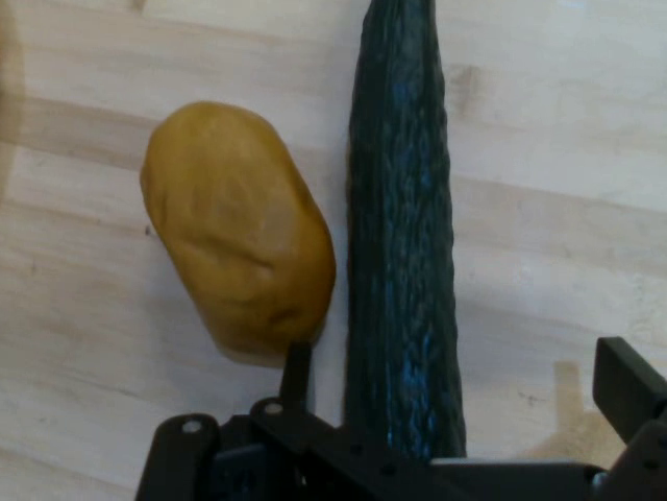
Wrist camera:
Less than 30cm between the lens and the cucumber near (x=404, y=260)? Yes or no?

Yes

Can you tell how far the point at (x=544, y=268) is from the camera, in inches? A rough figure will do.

Roughly 9in.

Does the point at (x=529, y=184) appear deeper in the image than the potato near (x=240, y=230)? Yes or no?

Yes

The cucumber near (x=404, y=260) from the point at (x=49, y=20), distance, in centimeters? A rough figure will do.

Roughly 21cm in a straight line.

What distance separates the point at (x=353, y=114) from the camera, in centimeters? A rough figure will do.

Estimated at 23cm.

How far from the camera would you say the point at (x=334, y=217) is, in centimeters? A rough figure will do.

The depth is 25cm.

